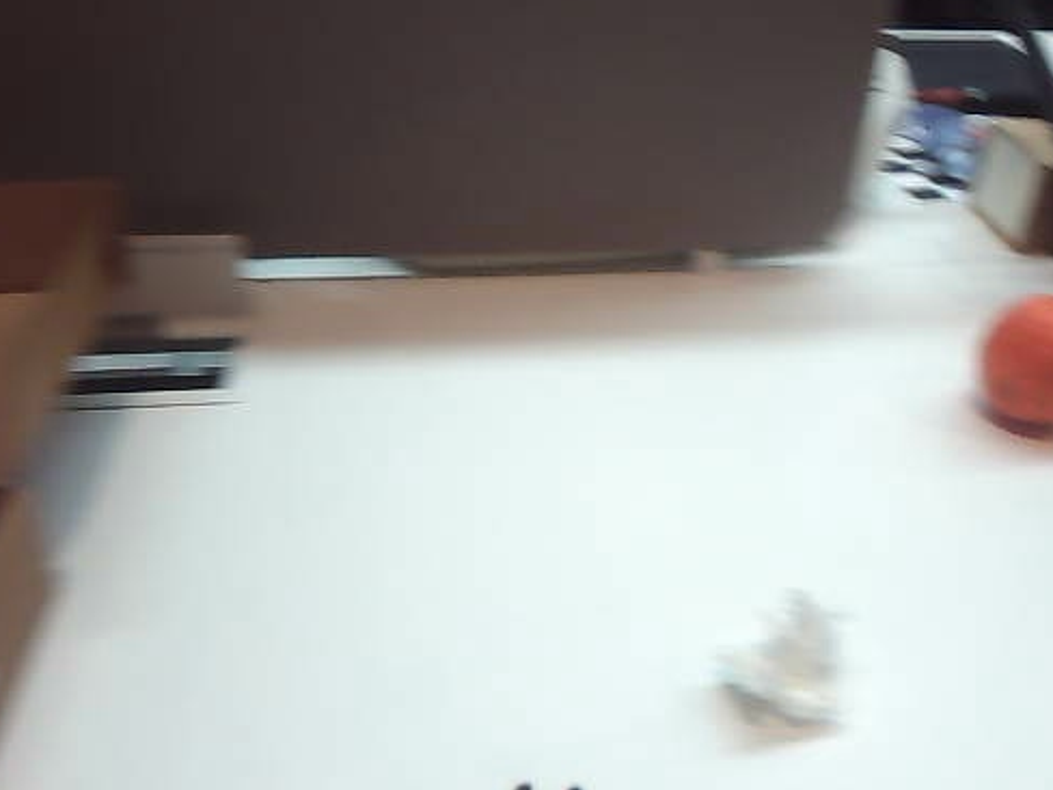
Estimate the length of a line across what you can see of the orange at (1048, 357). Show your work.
True size ~ 7.2 cm
Endpoints: (1048, 296), (1048, 424)
Apparent size = 424 - 296 = 128 px
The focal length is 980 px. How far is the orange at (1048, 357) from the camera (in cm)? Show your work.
Depth = focal length * true size / apparent size = 980 * 7.2 / 128 = 55.1 cm
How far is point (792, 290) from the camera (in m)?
0.72
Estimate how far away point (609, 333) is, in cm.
65.3
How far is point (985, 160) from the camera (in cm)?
84.1
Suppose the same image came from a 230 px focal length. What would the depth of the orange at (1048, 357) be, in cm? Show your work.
Depth = focal length * true size / apparent size = 230 * 7.2 / 128 = 12.9 cm
